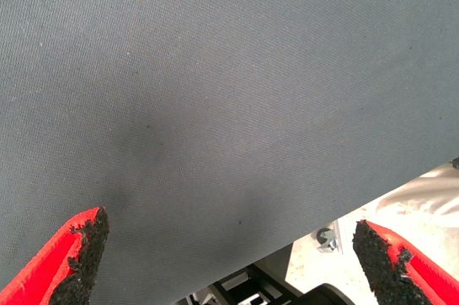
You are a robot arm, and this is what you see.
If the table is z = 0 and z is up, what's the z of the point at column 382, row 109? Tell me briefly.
It's 0.0cm up.
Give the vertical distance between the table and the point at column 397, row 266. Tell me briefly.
Its height is 9.3cm.
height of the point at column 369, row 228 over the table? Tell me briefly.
It's 8.1cm up.
